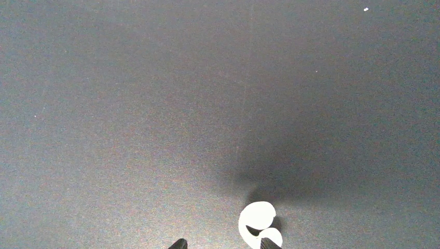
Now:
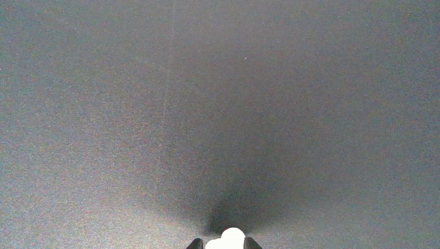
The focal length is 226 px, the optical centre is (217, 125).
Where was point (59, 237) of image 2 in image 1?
[156, 215]
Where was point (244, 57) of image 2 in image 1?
[314, 71]
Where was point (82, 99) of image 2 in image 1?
[175, 107]
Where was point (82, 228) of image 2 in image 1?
[173, 210]
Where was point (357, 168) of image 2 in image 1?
[435, 181]
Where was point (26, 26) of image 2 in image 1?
[136, 50]
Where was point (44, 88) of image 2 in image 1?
[147, 98]
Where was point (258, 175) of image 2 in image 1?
[325, 178]
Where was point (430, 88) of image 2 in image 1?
out of view
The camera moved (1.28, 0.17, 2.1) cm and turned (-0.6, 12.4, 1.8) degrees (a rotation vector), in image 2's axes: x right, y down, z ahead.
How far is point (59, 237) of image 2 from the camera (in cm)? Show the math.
In image 1: (156, 215)
Lens distortion: small
Without the rotation = (156, 215) rotated by (0.6, -12.4, -1.8) degrees = (103, 223)
Disparity in x = 103 - 59 = 44 px
Pixels from centre = 103 - 217 = -114 px
Depth = (focal length * move right - pixels from centre * move ahead) / disparity = (226 * 1.28 - (-114) * 2.1) / 44 = (289.28 - (-239.4)) / 44 = 528.68 / 44 = 12.0 cm
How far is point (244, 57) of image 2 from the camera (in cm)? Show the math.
In image 1: (314, 71)
Lens distortion: small
Without the rotation = (314, 71) rotated by (0.6, -12.4, -1.8) degrees = (259, 70)
Disparity in x = 259 - 244 = 15 px
Pixels from centre = 259 - 217 = 42 px
Depth = (focal length * move right - pixels from centre * move ahead) / disparity = (226 * 1.28 - 42 * 2.1) / 15 = (289.28 - 88.2) / 15 = 201.08 / 15 = 13.4 cm
